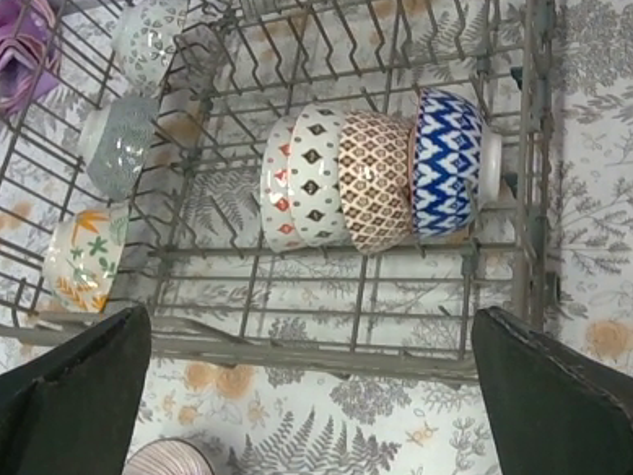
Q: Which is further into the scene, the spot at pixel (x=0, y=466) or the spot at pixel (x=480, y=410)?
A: spot at pixel (x=480, y=410)
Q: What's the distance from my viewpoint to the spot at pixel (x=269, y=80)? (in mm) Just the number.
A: 711
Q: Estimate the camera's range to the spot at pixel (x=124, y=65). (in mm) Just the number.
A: 679
